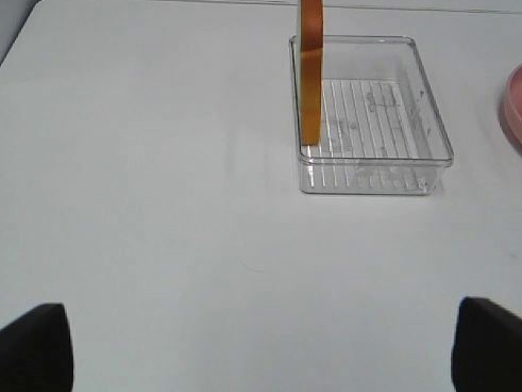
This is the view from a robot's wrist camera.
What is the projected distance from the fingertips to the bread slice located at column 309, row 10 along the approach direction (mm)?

About 373 millimetres.

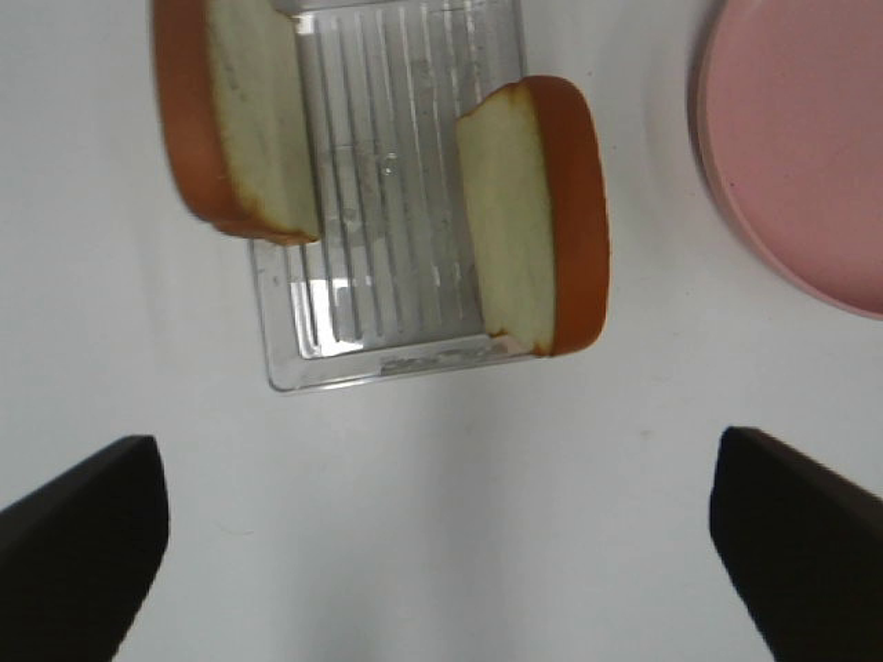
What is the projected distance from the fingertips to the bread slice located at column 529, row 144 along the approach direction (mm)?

About 124 millimetres.

